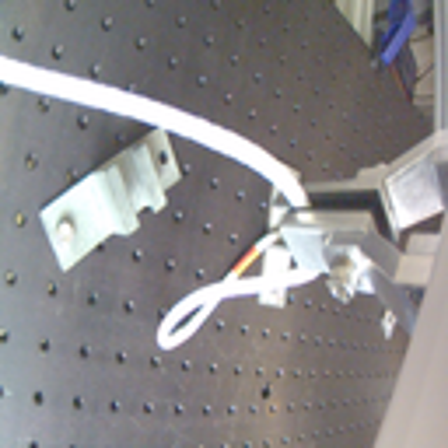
Q: Could you estimate how far the fixture is from the camera in millimetres?
A: 187 mm
Q: Tell me the actual length of the fixture. Measure in millimetres.
A: 87 mm
